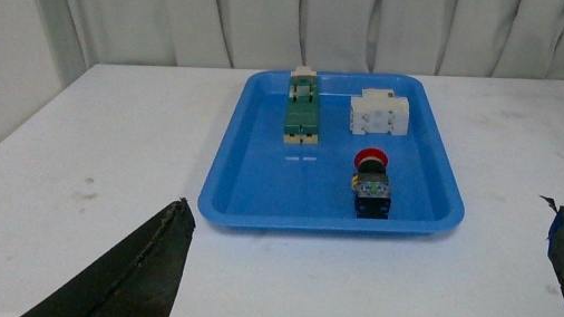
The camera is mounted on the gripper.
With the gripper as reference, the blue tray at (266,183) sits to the left.
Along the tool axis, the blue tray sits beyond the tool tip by 32 cm.
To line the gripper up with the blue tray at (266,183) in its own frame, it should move 7 cm left and 25 cm down.
